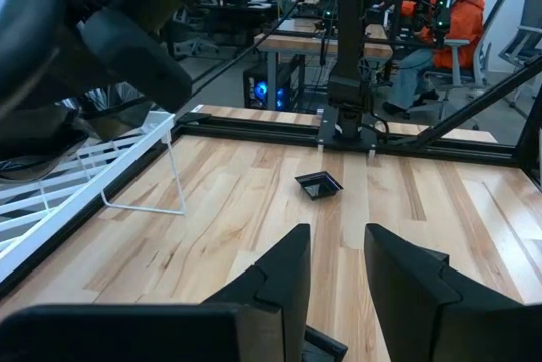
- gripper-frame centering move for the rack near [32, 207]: 241 mm to the left, then 54 mm down.
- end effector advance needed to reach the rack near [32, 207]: 147 mm.
